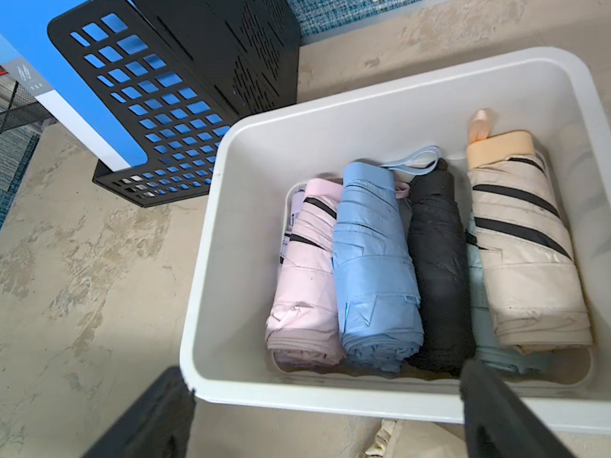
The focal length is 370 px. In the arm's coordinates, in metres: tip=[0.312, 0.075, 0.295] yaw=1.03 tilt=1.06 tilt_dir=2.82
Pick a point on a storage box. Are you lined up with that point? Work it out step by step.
Storage box: at (284, 146)
Going straight down, the gripper lands at: (420, 410)
Error right in the image: about -0.109 m
Error up in the image: about 0.209 m
Image right, in the arm's axes = (cos(yaw), sin(yaw)) = (cos(1.03), sin(1.03)) = (0.515, 0.857)
Image up, in the arm's axes = (-sin(yaw), cos(yaw)) = (-0.857, 0.515)
Move = error right * image right + error up * image up = -0.109 * (0.515, 0.857) + 0.209 * (-0.857, 0.515) = (-0.235, 0.014) m
Goal = tip + move = (0.312, 0.075) + (-0.235, 0.014) = (0.077, 0.089) m
Length of the move = sqrt((-0.235)^2 + 0.014^2) = 0.235 m
Lined up (within 0.02 m)? 0.235 >= 0.02, so no
